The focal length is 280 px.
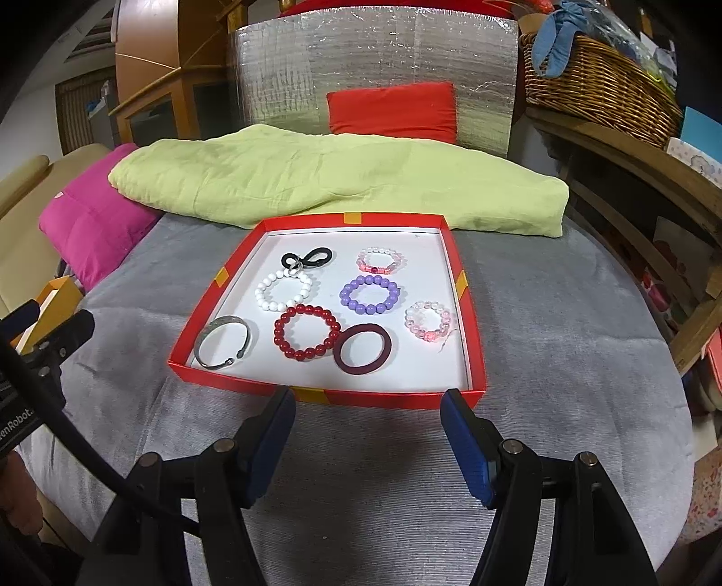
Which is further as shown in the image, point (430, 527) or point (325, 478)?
point (325, 478)

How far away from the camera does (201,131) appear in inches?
27.06

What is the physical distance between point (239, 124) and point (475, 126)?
34.14 inches

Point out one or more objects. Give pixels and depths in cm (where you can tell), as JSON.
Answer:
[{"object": "red tray", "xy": [469, 316], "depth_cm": 23.5}, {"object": "wicker basket", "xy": [600, 76]}, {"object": "green folded blanket", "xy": [334, 180], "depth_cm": 39.4}]

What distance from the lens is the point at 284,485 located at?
0.533 feet

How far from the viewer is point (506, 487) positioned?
0.061 m

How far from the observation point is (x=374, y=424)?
19.4 cm

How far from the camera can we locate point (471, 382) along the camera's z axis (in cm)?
20.6

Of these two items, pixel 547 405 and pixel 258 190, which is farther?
pixel 258 190

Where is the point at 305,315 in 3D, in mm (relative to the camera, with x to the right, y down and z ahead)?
(-58, -1, 266)

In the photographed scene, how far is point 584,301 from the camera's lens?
28.4 cm

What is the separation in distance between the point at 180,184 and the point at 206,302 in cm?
29.2

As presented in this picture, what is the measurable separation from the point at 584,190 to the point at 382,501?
1046mm

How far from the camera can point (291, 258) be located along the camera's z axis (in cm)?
33.3

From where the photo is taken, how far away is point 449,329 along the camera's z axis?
0.253 metres

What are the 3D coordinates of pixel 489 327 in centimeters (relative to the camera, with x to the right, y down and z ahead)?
(12.5, 1.0, 26.0)

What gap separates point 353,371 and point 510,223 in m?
0.337

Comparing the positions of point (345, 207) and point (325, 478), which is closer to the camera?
point (325, 478)
